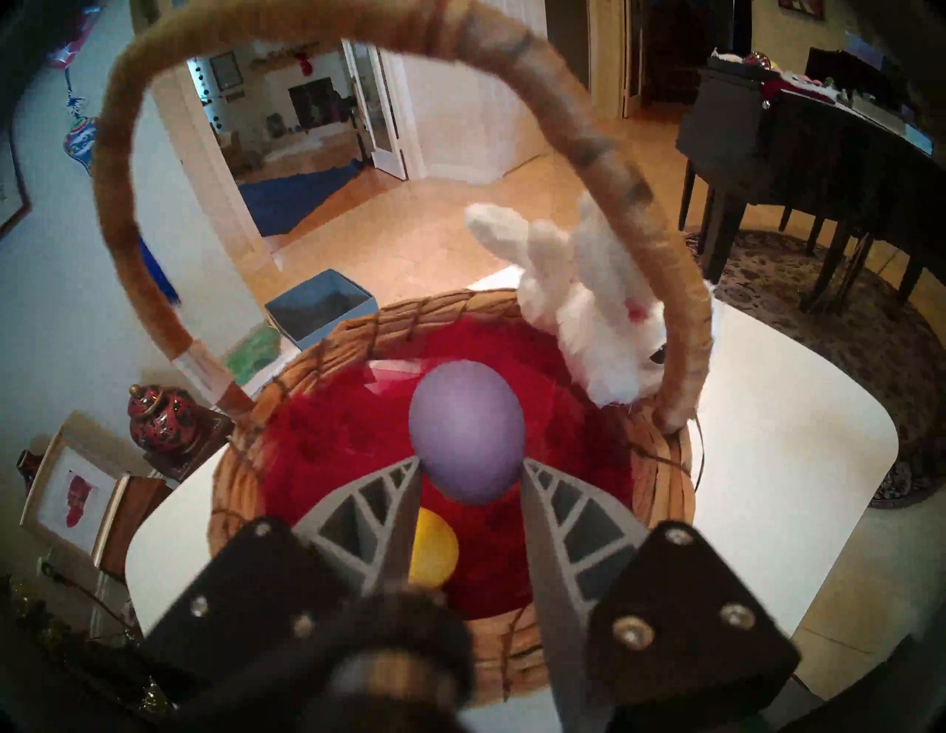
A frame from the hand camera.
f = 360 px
How wide does the hand have to open to take the plain purple easter egg seen at (467, 432) (m)? Digits only.
Answer: 0.041
What is the distance between the camera and the yellow egg seen at (432, 555) (m)? Digits only.
Answer: 0.130
